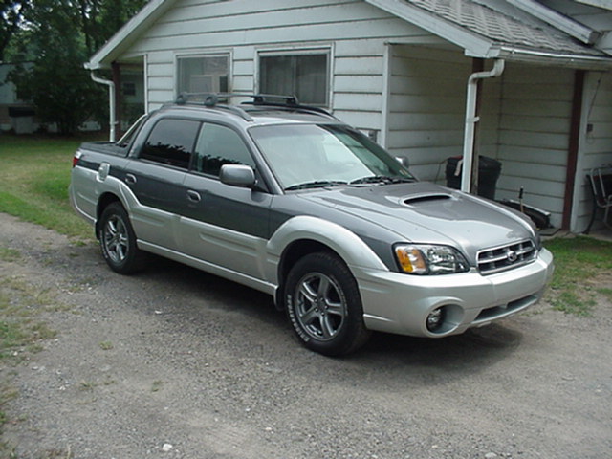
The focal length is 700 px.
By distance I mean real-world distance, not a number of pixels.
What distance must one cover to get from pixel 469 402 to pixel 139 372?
2.16m

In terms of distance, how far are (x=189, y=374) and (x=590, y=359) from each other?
2.89 meters

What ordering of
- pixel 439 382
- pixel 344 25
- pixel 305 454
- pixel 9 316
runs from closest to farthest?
pixel 305 454
pixel 439 382
pixel 9 316
pixel 344 25

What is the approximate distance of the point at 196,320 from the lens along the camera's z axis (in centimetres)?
580

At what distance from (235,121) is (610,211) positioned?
6.63 m

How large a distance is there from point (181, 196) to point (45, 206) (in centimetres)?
605

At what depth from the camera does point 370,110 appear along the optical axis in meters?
8.92

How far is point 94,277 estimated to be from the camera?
703cm

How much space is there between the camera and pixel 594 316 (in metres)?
6.11

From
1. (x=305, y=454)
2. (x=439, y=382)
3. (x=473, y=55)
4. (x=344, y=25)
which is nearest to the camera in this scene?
(x=305, y=454)

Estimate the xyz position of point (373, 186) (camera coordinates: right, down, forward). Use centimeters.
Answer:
(54, -34, 565)

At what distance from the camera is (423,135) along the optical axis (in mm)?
9367

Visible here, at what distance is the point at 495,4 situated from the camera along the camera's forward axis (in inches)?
391

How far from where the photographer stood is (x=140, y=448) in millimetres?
3691

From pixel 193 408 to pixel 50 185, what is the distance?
34.0 ft

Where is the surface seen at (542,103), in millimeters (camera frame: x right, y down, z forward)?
(3384, -1798, 10031)

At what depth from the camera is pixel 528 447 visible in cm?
378

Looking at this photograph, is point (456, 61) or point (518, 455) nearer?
point (518, 455)

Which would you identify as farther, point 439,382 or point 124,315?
point 124,315

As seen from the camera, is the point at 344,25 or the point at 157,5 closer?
the point at 344,25

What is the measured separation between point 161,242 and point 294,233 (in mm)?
1878

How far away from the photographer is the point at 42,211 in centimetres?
1073

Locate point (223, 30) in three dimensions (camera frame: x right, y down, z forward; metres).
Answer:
(-1.29, -3.11, 10.95)
